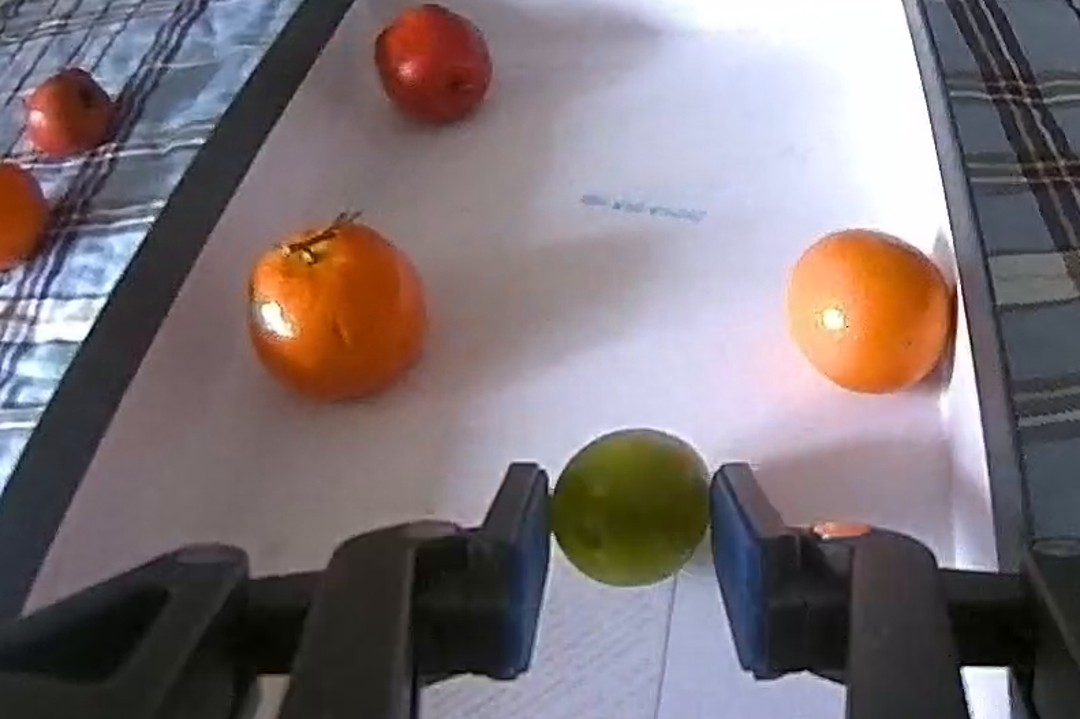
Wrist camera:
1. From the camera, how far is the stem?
Approximately 21 centimetres
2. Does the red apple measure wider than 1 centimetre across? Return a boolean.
True
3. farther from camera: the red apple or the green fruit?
The red apple
